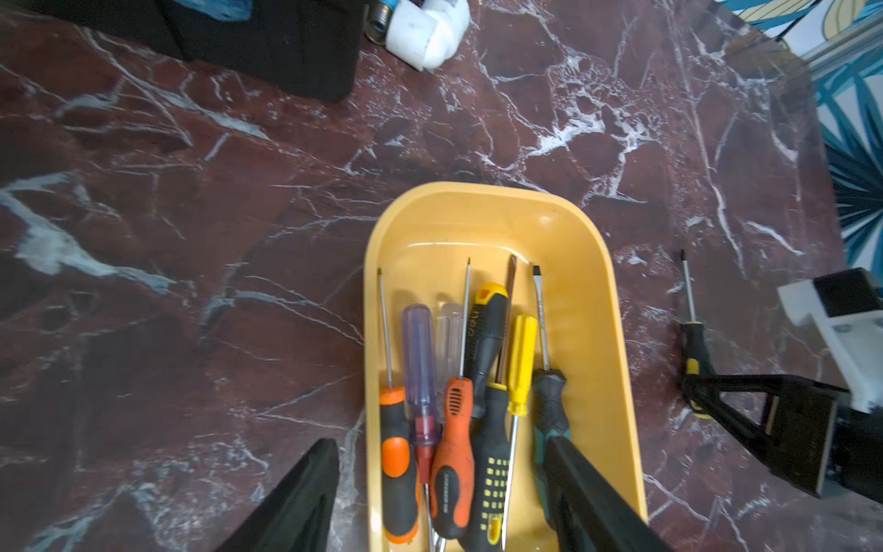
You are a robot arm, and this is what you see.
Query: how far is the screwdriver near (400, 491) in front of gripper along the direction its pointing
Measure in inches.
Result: I'd say 1.7 in.
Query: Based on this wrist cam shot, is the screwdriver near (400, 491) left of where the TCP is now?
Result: yes
